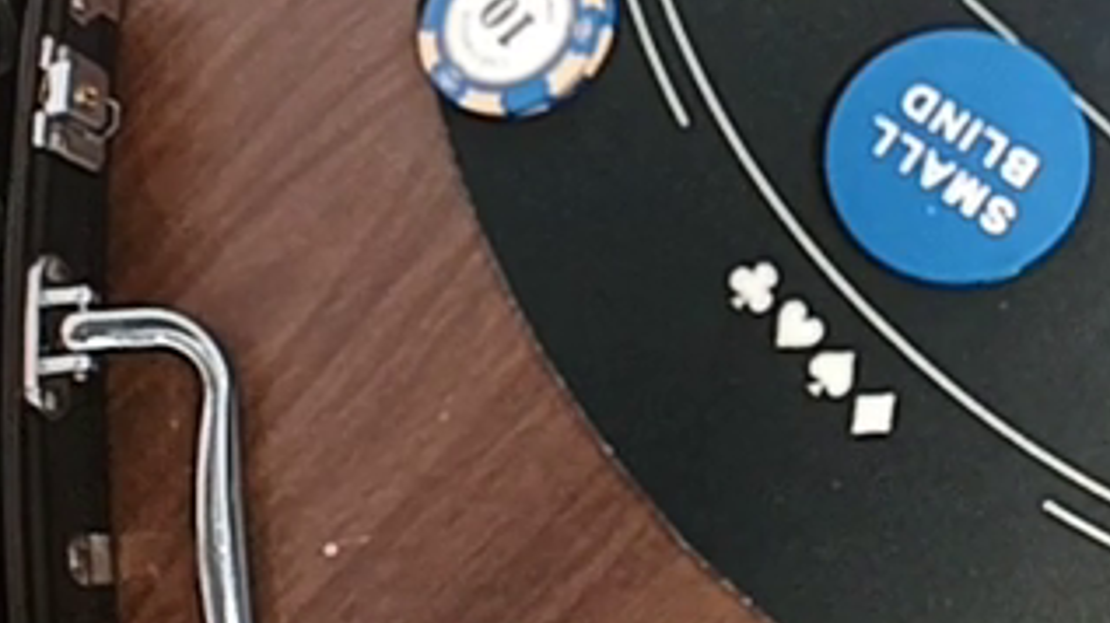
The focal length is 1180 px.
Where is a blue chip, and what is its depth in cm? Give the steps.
Position in the image: (957, 148)
Endpoints: (867, 251), (1050, 67)
Size in pixels = sqrt((1050 - 867)^2 + (251 - 67)^2) = 260 px
Real size ≈ 4.8 cm
Distance from the camera = focal length * real size / size in pixels = 1180 * 4.8 / 260 = 21.8 cm
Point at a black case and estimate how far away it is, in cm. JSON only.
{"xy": [26, 96], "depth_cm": 23.3}
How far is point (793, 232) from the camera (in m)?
0.219
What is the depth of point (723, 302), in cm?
21.8
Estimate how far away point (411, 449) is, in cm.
22.7
